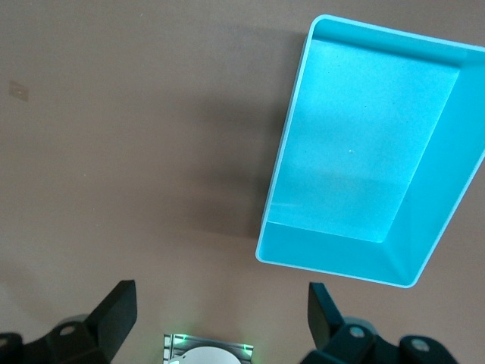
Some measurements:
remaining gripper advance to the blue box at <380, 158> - 0.31 m
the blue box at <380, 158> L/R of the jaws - Right
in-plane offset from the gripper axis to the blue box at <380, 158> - Right: 0.23 m, up: 0.06 m
